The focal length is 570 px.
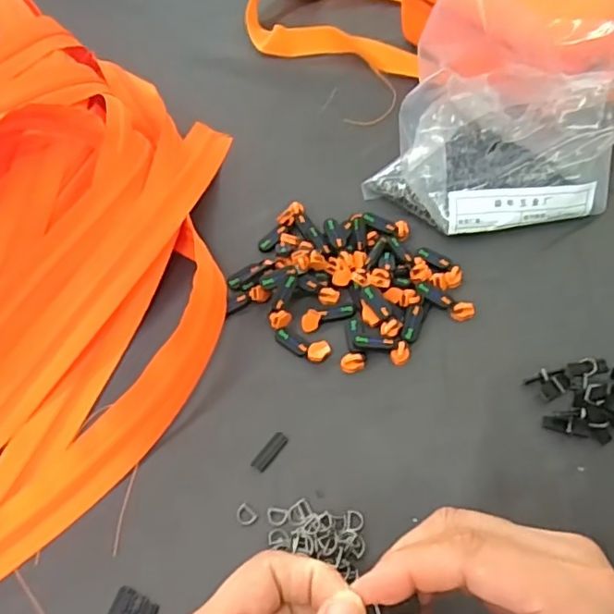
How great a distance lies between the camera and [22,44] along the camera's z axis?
42.7cm

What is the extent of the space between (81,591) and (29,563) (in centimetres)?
3.5

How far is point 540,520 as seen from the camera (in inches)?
11.76

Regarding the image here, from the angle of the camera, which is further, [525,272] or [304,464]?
[525,272]

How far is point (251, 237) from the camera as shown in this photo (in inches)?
16.38

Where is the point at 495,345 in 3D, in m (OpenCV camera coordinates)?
(0.117, 0.024, 0.356)

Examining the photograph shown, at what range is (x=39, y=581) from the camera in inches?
11.60

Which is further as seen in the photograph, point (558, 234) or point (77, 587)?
point (558, 234)

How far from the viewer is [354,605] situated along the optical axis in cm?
20.6

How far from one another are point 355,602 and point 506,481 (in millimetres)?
140

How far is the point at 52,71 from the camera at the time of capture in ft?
1.40

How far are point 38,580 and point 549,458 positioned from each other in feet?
0.92

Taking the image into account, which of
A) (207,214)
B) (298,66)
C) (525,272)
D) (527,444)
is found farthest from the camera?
(298,66)

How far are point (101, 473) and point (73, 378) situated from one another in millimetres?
67

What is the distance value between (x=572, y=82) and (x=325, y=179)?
0.18 meters

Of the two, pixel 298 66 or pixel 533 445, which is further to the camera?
pixel 298 66

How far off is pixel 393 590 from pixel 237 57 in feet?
1.52

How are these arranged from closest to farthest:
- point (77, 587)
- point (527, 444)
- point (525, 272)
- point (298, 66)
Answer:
point (77, 587), point (527, 444), point (525, 272), point (298, 66)

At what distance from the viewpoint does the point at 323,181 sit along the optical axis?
0.44 m

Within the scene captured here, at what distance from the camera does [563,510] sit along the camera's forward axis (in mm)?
299

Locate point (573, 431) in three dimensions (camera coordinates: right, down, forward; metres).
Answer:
(0.149, 0.069, 0.318)

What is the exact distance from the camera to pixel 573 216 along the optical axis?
388mm

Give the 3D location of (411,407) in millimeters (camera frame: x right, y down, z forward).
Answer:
(62, 59, 337)
